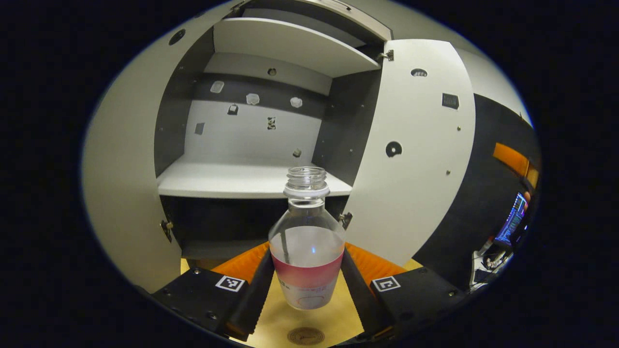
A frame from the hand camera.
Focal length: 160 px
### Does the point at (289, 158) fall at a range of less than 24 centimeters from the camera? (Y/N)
N

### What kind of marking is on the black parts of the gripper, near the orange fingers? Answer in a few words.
Black-and-white square markers

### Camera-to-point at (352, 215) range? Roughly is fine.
~36 centimeters

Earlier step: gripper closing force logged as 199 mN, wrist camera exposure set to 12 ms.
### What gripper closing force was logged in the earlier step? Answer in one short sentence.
The logged gripper closing force was 199 mN.

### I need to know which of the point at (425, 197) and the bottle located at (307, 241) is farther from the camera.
the point at (425, 197)

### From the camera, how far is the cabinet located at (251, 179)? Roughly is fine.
~32 centimeters

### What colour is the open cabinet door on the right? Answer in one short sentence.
The open cabinet door is white.

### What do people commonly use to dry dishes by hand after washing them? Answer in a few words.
A tea towel

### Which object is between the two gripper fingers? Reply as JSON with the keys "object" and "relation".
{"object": "bottle", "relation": "between the gripper fingers"}

